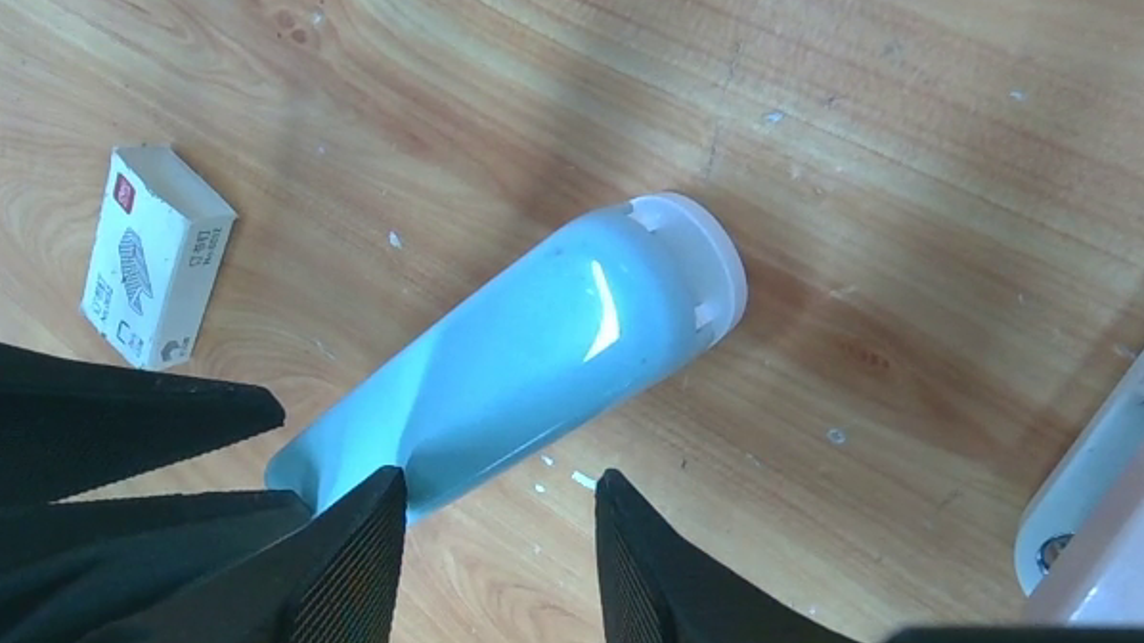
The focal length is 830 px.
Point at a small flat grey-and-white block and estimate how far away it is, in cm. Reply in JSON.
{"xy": [159, 257], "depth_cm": 20.9}
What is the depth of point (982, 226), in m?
0.125
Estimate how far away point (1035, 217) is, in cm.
12.1
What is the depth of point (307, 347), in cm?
21.5
